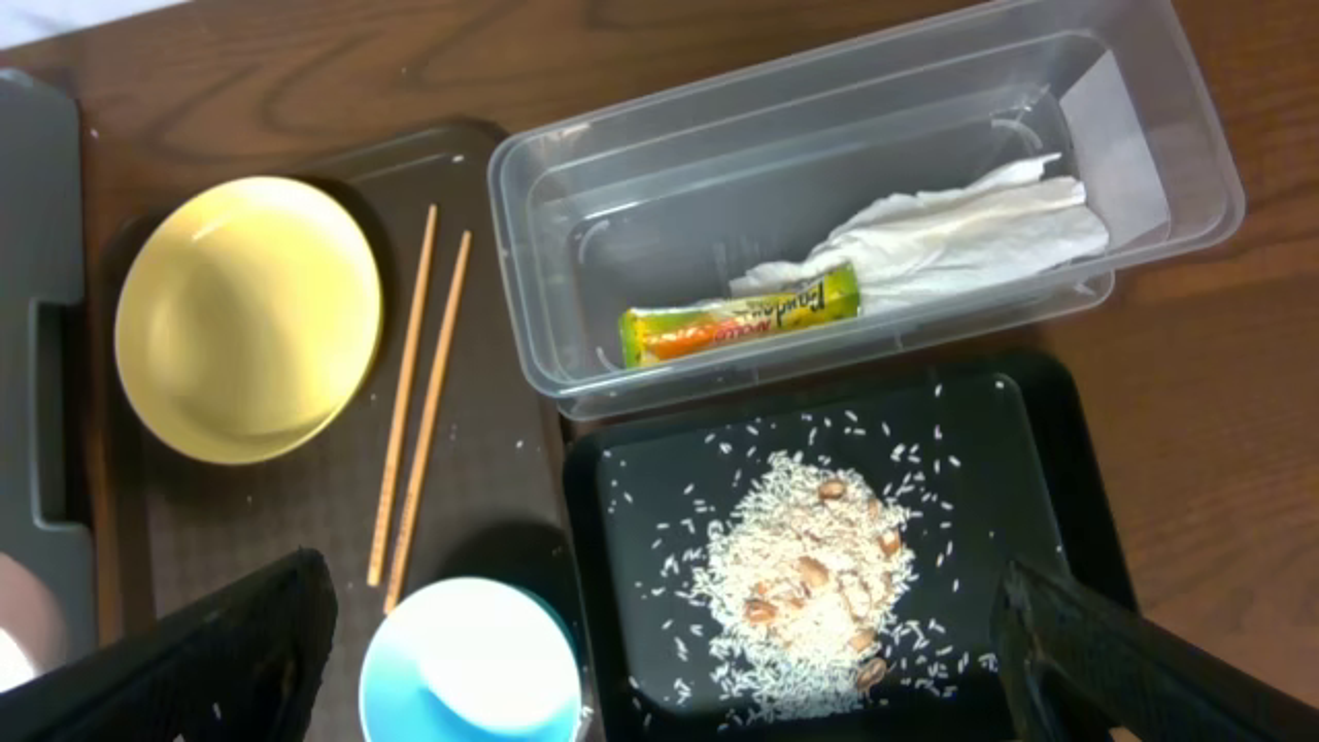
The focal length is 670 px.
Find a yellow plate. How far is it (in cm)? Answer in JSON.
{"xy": [250, 301], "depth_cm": 44.3}
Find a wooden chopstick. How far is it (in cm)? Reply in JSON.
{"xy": [460, 266], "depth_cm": 42.4}
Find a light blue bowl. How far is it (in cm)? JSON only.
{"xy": [468, 668], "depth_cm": 38.1}
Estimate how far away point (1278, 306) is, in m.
0.361
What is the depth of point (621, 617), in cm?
38.3
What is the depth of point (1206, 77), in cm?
38.4
